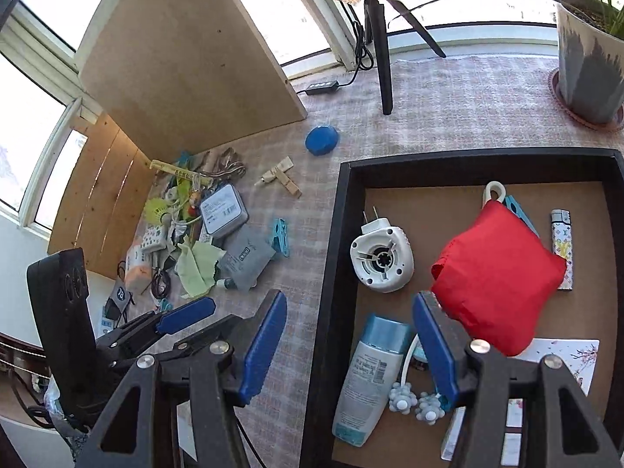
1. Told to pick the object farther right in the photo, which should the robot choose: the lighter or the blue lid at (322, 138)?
the lighter
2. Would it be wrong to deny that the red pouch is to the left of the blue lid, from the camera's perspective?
no
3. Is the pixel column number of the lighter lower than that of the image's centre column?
no
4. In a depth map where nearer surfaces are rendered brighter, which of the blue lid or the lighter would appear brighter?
the lighter
